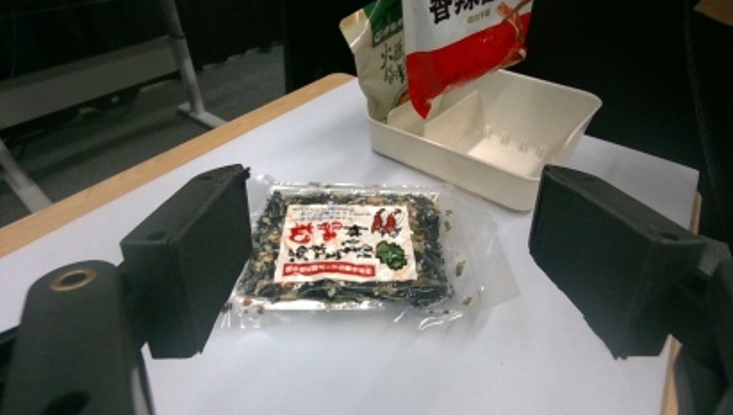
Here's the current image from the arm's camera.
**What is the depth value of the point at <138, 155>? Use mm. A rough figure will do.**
1649 mm

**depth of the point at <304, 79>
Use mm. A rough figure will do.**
1581 mm

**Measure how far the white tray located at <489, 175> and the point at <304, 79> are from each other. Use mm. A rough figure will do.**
1336 mm

